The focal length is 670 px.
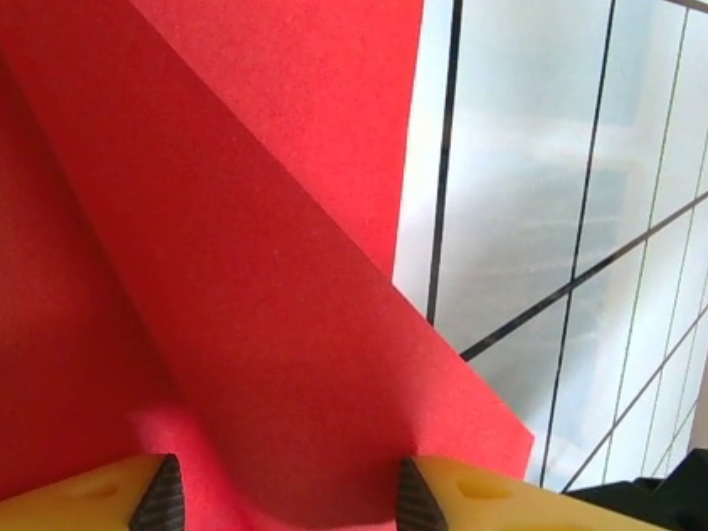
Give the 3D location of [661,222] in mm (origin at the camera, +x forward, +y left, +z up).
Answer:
(337, -147, 21)

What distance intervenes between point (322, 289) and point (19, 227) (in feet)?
0.12

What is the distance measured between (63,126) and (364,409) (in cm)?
5.4

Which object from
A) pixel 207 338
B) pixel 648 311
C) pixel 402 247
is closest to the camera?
pixel 207 338

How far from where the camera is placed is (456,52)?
14.0 cm

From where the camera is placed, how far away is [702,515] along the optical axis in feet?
0.52

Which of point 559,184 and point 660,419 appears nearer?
point 559,184

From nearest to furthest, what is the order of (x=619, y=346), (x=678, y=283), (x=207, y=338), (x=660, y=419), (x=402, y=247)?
(x=207, y=338) < (x=402, y=247) < (x=619, y=346) < (x=678, y=283) < (x=660, y=419)

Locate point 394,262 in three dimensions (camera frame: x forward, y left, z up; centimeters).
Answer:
(13.6, -0.8, 0.1)

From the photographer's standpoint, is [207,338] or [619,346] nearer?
[207,338]

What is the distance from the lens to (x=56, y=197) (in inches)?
2.78

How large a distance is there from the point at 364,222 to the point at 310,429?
0.04 meters

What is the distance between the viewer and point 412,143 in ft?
0.44

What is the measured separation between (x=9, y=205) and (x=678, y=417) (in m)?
0.56

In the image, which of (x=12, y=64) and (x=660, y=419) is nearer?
(x=12, y=64)

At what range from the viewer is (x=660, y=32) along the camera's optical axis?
261 mm

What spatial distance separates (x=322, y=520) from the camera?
0.10 m

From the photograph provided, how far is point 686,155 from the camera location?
0.35 m

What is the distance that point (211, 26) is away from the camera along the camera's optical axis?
0.08 m

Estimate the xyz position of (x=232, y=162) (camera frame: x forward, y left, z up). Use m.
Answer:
(0.075, 0.014, 0.012)

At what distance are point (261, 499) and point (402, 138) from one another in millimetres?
70

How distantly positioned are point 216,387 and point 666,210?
12.22 inches

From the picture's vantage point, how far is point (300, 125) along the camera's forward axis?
0.332 feet
